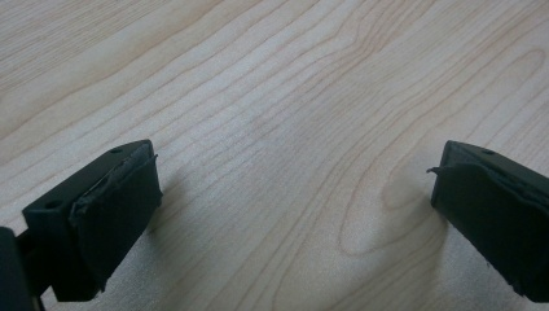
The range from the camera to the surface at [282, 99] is 0.116m.
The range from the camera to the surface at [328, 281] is 0.093m.
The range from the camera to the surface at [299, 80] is 0.119m.
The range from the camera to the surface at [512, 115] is 0.115m.
